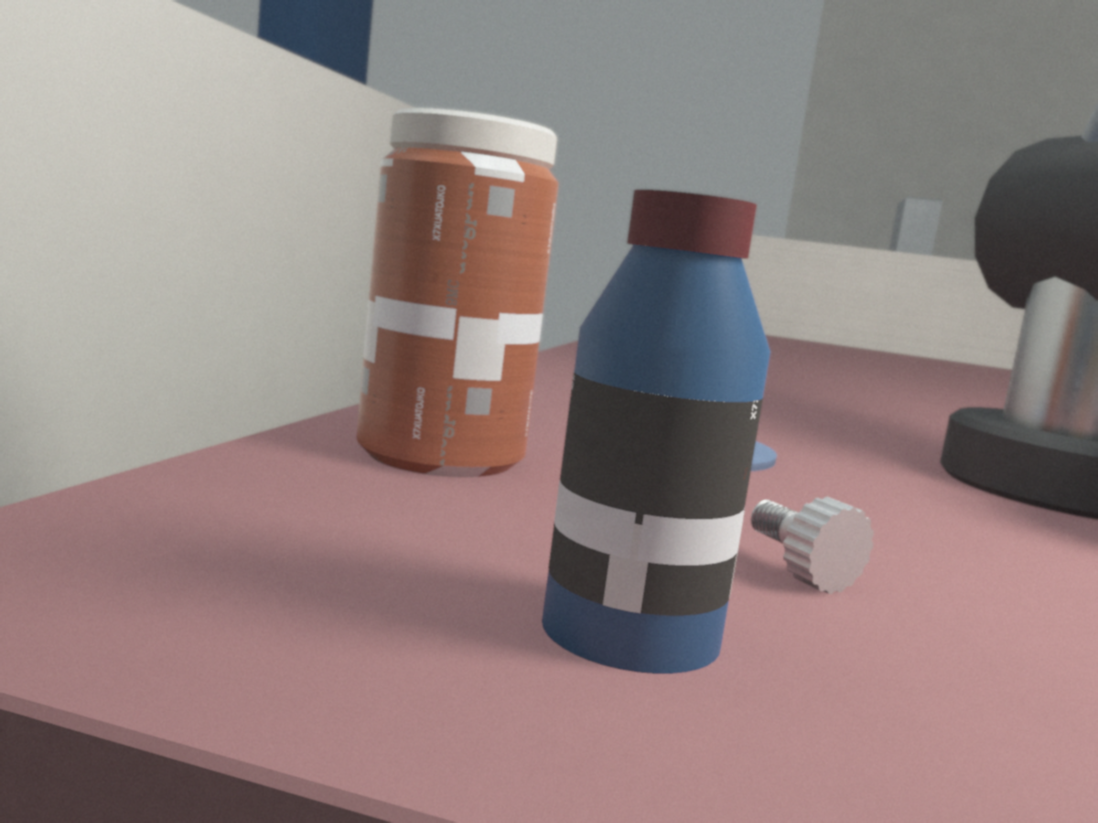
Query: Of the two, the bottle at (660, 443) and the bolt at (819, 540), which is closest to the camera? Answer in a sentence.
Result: The bottle at (660, 443) and the bolt at (819, 540) differ in depth, and the closer of them is the bottle.
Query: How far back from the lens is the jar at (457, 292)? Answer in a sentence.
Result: The camera sees the jar at (457, 292) at a depth of 35.9 cm.
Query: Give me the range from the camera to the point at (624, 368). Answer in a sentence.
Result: The distance from the camera to the point at (624, 368) is 21.3 cm.
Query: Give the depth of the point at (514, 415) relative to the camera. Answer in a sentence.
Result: From the lens, the point at (514, 415) is about 38.4 cm away.
